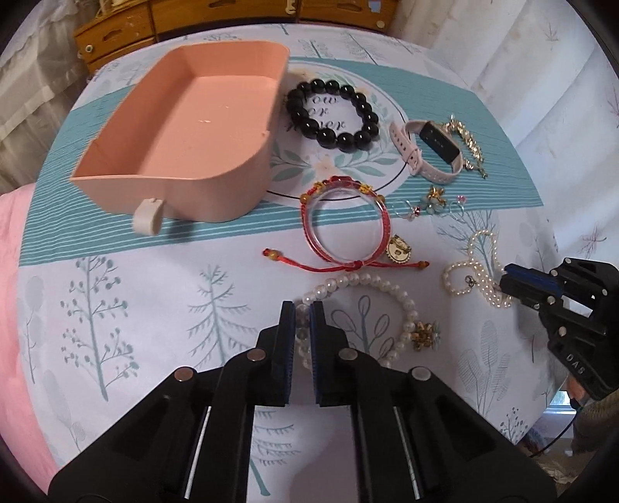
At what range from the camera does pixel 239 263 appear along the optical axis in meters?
0.140

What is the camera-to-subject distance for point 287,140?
6.92 inches

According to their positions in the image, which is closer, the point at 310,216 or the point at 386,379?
the point at 386,379

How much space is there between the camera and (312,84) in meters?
0.192

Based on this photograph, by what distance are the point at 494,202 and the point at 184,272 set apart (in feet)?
0.940

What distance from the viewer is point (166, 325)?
0.397ft

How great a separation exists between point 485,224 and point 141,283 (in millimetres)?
284

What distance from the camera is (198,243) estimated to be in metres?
0.140

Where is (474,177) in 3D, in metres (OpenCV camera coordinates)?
(0.179, -0.070, 0.196)

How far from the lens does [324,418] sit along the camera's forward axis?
0.372 ft

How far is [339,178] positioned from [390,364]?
127 millimetres

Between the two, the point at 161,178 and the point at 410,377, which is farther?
the point at 161,178

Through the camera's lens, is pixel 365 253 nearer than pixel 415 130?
Yes

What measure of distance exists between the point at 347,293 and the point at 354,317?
1.5 cm

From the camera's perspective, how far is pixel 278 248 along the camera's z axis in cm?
14.6

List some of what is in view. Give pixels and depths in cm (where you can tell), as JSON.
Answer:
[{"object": "flower charm", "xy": [424, 336], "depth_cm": 13.4}, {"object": "pink-strap watch", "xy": [429, 149], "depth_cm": 19.7}, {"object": "empty pink box", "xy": [185, 127], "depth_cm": 17.0}, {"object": "black bead bracelet", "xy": [332, 114]}, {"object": "clear bangle", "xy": [344, 228]}]

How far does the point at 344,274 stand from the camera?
14.5 centimetres

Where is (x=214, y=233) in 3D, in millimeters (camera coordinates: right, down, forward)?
(-57, -6, 144)
